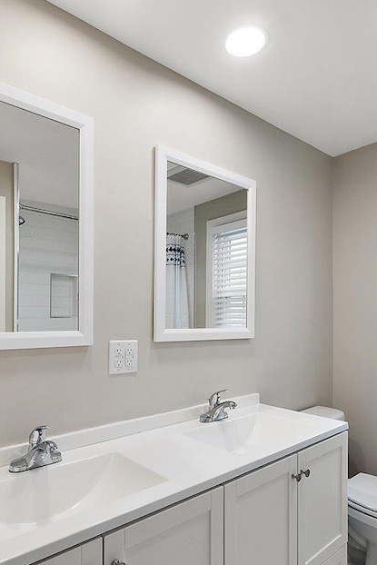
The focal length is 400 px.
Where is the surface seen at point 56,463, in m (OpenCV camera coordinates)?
(-0.41, 0.57, 1.19)

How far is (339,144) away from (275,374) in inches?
59.1

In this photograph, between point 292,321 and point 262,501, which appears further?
point 292,321

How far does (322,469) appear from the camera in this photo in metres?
1.55

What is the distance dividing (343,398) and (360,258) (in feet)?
3.02

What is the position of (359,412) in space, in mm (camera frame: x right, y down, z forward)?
(1099, 849, 2538)

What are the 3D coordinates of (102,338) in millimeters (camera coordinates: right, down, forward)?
(-322, 213, 1461)

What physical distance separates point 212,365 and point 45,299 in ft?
2.84

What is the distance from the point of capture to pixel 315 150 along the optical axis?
2.68 m

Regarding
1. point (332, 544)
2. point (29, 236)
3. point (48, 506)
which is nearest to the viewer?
point (48, 506)

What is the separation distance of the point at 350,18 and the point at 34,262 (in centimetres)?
142

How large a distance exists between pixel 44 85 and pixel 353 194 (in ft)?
6.67

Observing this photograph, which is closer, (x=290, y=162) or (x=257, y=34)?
(x=257, y=34)

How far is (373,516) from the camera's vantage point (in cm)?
176

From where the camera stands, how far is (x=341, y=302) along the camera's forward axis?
2699 millimetres

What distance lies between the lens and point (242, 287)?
6.66ft

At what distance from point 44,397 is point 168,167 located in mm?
1049

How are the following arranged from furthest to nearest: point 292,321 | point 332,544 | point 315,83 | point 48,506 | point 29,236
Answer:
point 292,321 → point 315,83 → point 332,544 → point 29,236 → point 48,506

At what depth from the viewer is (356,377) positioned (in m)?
2.57

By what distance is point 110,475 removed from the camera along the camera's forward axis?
1.24 meters

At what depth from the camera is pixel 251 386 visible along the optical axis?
80.8 inches

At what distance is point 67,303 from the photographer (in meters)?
1.37

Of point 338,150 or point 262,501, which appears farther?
point 338,150
